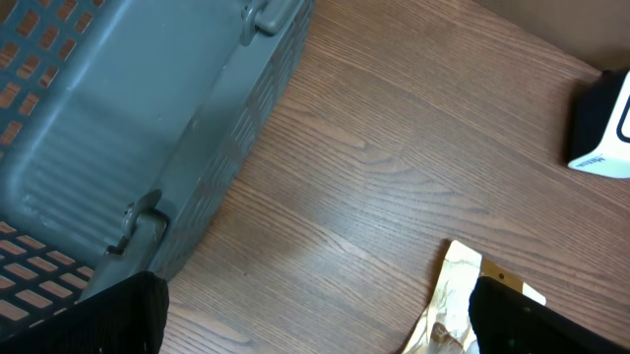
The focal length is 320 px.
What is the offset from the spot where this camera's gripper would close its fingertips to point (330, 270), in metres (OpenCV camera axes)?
(0.019, 0.084, 0.307)

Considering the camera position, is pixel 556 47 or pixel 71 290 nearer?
pixel 71 290

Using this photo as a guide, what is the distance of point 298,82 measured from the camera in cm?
42.1

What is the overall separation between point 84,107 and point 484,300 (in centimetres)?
45.5

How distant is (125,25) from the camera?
1.303ft

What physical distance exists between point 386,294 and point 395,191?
13.2 centimetres

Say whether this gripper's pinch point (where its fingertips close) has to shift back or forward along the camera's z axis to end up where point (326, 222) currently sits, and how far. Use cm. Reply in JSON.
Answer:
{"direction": "forward", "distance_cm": 31.2}

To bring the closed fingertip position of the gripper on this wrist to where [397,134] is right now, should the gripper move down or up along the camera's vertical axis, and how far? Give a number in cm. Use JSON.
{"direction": "up", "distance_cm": 9.1}

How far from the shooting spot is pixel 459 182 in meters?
0.422

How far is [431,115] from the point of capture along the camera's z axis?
428mm

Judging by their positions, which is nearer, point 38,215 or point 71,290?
point 71,290

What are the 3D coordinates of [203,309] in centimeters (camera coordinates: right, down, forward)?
(-13.7, 16.1, 38.8)

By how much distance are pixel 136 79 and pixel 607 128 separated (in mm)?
564

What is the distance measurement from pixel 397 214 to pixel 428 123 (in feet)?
0.426

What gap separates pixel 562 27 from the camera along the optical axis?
420 mm

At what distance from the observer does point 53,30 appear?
1.098 ft

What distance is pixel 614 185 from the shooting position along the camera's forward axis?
0.434 meters

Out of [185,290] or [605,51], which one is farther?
[605,51]

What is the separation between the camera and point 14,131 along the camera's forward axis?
0.347 meters

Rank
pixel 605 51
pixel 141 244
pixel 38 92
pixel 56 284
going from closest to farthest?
pixel 141 244, pixel 56 284, pixel 38 92, pixel 605 51

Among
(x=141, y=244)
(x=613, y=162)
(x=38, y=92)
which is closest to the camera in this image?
(x=141, y=244)

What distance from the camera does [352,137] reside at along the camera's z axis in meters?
0.419

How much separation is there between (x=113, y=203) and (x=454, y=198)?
42.3 centimetres

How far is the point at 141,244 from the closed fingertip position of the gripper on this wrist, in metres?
0.108

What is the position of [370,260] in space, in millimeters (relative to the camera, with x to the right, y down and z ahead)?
(69, 105, 406)

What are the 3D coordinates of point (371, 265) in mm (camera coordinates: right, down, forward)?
(71, 112, 405)

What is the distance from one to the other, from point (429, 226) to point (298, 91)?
0.804ft
